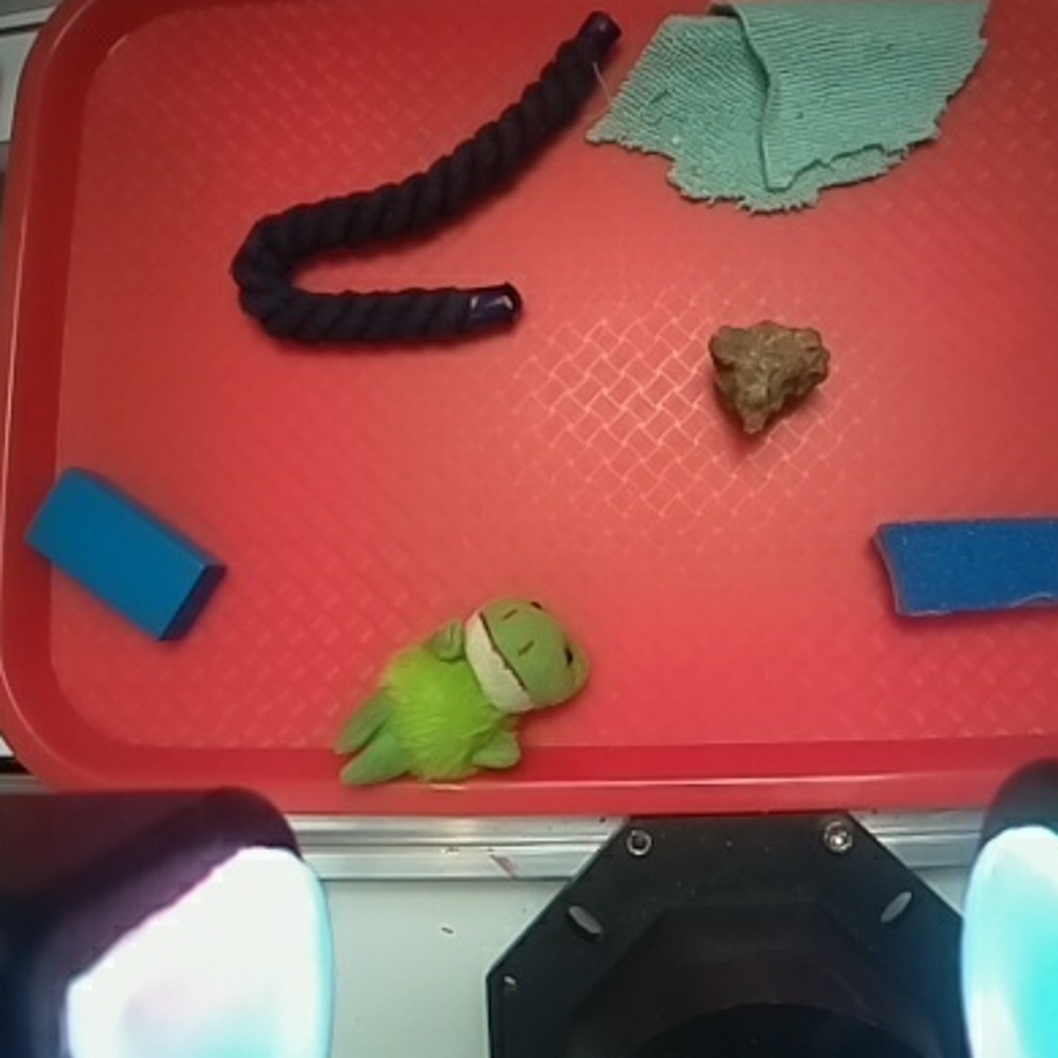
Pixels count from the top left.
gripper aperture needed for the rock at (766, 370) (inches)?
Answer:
That'd be about 1.4 inches.
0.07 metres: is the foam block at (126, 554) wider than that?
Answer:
no
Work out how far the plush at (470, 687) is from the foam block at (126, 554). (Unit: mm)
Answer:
Approximately 124 millimetres.
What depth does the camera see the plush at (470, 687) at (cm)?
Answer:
Around 25.9 centimetres.
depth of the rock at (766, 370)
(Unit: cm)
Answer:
Somewhere near 27.7 centimetres.
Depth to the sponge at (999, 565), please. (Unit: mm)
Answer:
Close to 276 millimetres.
